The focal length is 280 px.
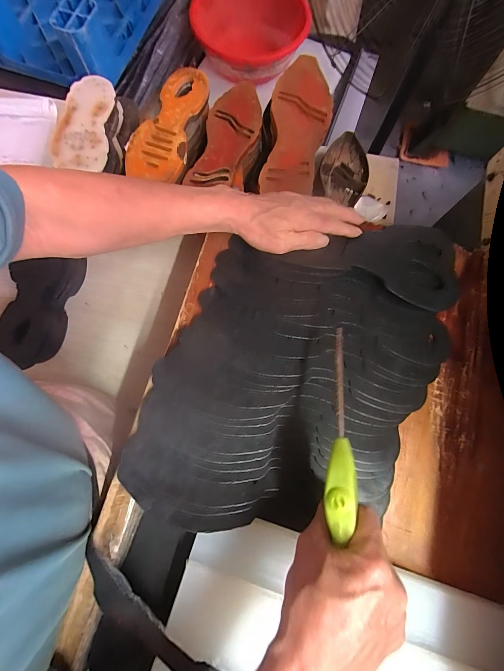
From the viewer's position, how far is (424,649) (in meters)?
0.275

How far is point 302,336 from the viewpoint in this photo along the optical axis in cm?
35.4

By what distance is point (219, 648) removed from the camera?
26.5cm

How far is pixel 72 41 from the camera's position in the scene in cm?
65.9

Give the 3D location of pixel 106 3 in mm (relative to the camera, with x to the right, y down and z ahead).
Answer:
(-425, -970, 824)

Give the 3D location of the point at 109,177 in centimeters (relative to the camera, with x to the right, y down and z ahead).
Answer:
(-14.9, -16.5, 29.5)

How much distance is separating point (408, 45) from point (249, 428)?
939mm

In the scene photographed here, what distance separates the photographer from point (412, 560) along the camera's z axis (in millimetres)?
314

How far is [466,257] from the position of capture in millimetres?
387

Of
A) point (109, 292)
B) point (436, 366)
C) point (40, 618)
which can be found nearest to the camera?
point (40, 618)

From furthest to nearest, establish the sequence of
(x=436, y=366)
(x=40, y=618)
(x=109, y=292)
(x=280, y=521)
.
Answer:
(x=109, y=292)
(x=436, y=366)
(x=280, y=521)
(x=40, y=618)

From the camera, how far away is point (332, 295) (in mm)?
365

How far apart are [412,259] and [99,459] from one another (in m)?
0.483

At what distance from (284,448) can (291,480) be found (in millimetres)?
35

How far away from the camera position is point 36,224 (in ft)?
0.905

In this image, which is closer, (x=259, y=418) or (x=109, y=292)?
(x=259, y=418)

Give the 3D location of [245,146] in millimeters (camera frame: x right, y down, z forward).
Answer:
(-12, -343, 511)

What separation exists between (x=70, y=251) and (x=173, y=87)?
0.451m

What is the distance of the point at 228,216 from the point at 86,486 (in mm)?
344

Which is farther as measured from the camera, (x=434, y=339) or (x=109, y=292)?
(x=109, y=292)

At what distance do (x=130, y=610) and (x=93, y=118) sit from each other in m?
0.763

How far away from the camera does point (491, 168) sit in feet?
1.504

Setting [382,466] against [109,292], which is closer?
[382,466]
